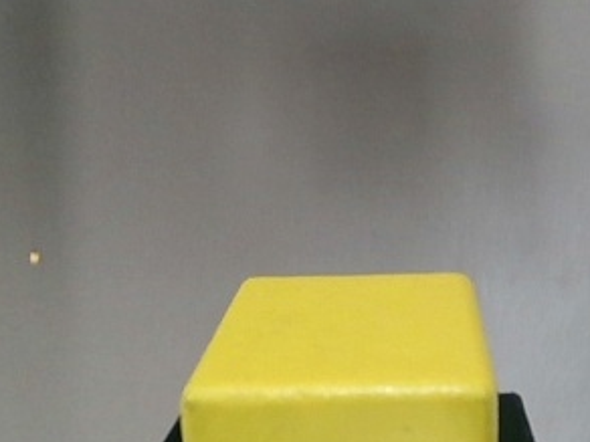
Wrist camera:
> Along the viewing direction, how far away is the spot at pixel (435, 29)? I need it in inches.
13.1 in
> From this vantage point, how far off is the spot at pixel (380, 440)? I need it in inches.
5.1 in
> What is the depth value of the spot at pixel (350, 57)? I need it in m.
0.341 m
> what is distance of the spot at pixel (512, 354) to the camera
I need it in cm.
34.2 cm
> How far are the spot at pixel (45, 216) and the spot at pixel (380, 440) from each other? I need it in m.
0.282 m
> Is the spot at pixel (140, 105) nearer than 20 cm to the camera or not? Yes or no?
No
